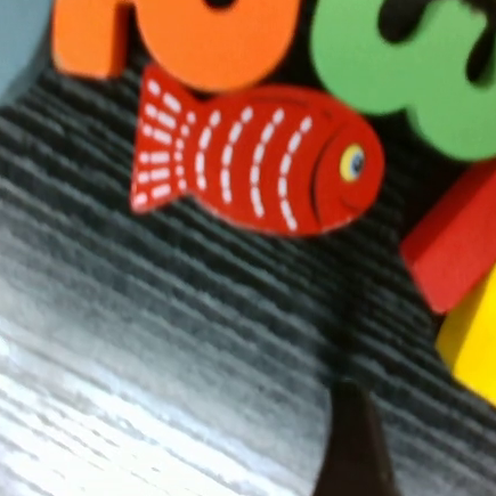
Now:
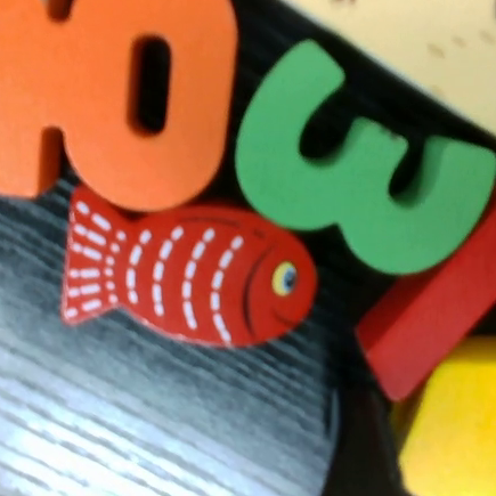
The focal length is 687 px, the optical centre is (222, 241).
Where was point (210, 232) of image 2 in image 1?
[279, 112]
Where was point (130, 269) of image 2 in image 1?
[199, 153]
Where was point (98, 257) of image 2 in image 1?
[168, 140]
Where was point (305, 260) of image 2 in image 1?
[373, 144]
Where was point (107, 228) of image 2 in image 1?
[178, 109]
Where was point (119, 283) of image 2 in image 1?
[188, 167]
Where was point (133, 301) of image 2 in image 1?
[202, 187]
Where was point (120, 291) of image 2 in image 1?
[189, 176]
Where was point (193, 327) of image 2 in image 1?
[260, 215]
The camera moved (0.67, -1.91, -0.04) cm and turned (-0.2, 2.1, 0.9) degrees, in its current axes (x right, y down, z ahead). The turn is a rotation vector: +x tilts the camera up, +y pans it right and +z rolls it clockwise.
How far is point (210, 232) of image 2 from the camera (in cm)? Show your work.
Match in image 1: (279, 112)
Lens distortion: small
With the camera's turn undone = (279, 112) rotated by (0.2, -2.1, -0.9) degrees = (252, 109)
Disparity in y = 109 - 232 = -123 px
Pixels from centre = 109 - 241 = -132 px
Depth = (focal length * move down - pixels from centre * move ahead) / disparity = (687 * (-1.91) - (-132) * (-0.04)) / (-123) = (-1312.17 - 5.28) / (-123) = -1317.45 / (-123) = 10.7 cm
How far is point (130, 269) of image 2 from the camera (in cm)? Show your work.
Match in image 1: (199, 153)
Lens distortion: small
With the camera's turn undone = (199, 153) rotated by (0.2, -2.1, -0.9) degrees = (172, 151)
Disparity in y = 151 - 269 = -118 px
Pixels from centre = 151 - 241 = -90 px
Depth = (focal length * move down - pixels from centre * move ahead) / disparity = (687 * (-1.91) - (-90) * (-0.04)) / (-118) = (-1312.17 - 3.6) / (-118) = -1315.77 / (-118) = 11.2 cm
